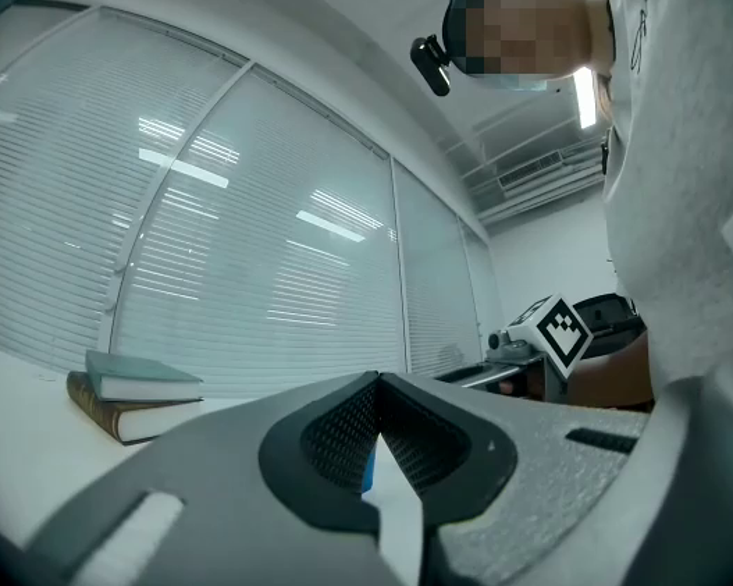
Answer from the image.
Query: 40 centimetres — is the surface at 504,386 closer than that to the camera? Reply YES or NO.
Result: YES
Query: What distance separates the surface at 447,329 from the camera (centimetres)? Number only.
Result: 136.3
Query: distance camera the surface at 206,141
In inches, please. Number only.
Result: 21.6
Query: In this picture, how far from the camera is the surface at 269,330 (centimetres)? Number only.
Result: 63.9
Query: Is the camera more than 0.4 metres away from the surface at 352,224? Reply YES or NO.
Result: YES
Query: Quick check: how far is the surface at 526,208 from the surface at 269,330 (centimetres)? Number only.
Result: 341.6
